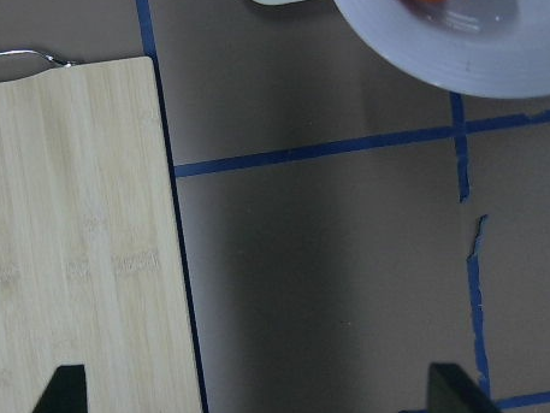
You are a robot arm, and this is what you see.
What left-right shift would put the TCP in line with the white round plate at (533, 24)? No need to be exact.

Roughly 0.21 m to the right for the white round plate at (533, 24).

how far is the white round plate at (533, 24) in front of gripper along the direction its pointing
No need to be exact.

0.24 m ahead.

